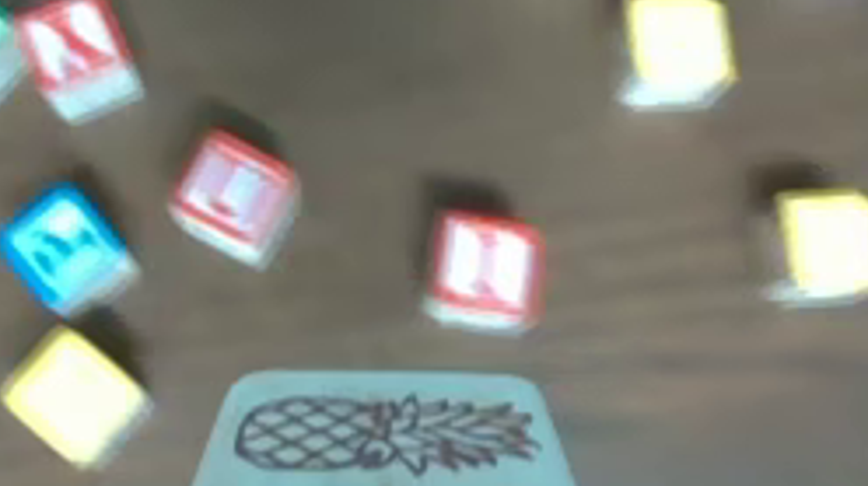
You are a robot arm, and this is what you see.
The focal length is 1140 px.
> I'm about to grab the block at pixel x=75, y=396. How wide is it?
3.9 centimetres
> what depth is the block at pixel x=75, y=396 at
35.2 centimetres
